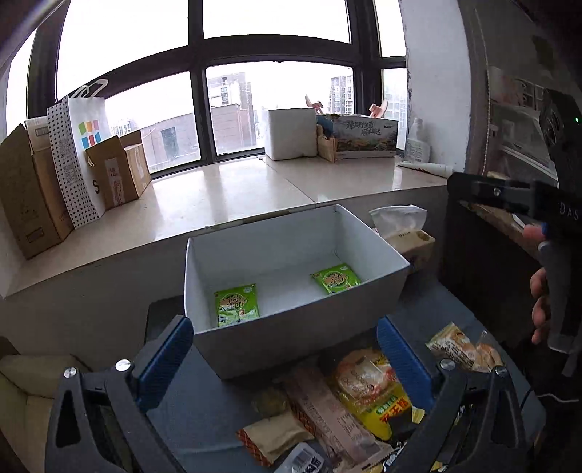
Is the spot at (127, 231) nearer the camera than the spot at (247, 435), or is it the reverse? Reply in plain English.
Between the spot at (127, 231) and the spot at (247, 435), the one that comes first in depth is the spot at (247, 435).
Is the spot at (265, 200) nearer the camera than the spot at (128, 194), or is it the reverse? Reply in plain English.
Between the spot at (265, 200) and the spot at (128, 194), the one that comes first in depth is the spot at (265, 200).
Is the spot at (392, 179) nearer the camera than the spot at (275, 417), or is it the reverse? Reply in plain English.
Between the spot at (392, 179) and the spot at (275, 417), the one that comes first in depth is the spot at (275, 417).
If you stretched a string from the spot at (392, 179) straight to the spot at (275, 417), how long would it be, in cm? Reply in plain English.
The spot at (275, 417) lies at a distance from the spot at (392, 179) of about 59.0 centimetres.
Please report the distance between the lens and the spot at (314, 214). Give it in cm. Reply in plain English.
The spot at (314, 214) appears at a camera distance of 41.8 centimetres.
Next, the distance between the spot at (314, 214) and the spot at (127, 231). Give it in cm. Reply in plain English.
The Euclidean distance from the spot at (314, 214) to the spot at (127, 231) measures 39.6 centimetres.
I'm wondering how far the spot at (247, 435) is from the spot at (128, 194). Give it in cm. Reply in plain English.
The direct distance between the spot at (128, 194) and the spot at (247, 435) works out to 67.5 centimetres.
